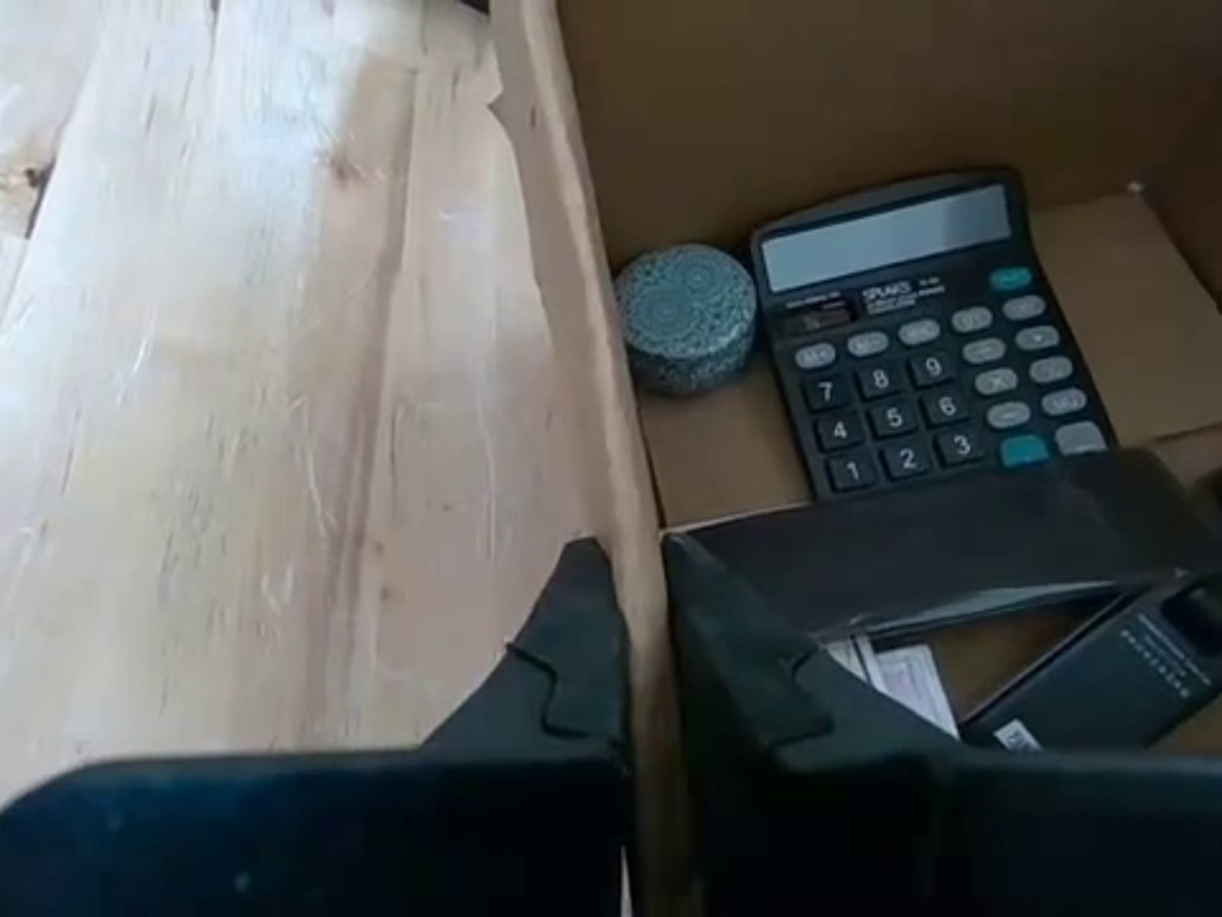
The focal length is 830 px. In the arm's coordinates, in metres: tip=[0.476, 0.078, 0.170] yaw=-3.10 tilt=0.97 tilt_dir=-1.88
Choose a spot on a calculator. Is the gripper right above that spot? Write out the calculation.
Calculator: pixel (922, 345)
Where the gripper would land: (340, 787)
Gap right in the image ~ 0.117 m
Gap up in the image ~ 0.107 m
Image right, in the arm's axes = (cos(yaw), sin(yaw)) = (cos(-3.10), sin(-3.10)) = (-0.999, -0.042)
Image up, in the arm's axes = (-sin(yaw), cos(yaw)) = (0.042, -0.999)
Move = gap right * image right + gap up * image up = 0.117 * (-0.999, -0.042) + 0.107 * (0.042, -0.999) = (-0.112, -0.112) m
New position = tip + move = (0.476, 0.078) + (-0.112, -0.112) = (0.364, -0.034) m
Length of the move = sqrt((-0.112)**2 + (-0.112)**2) = 0.158 m
Lined up (within 0.02 m)? 0.158 >= 0.02, so no
